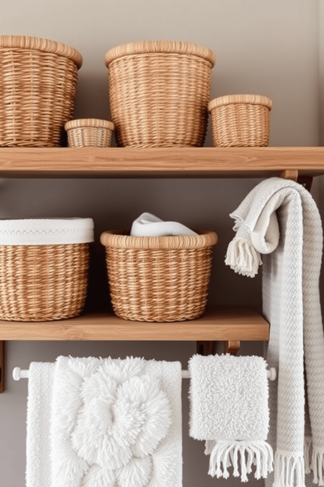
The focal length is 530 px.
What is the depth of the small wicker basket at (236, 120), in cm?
103.4
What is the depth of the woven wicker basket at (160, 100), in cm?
104.9
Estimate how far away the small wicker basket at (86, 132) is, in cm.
105.3
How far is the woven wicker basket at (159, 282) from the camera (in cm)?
106.2
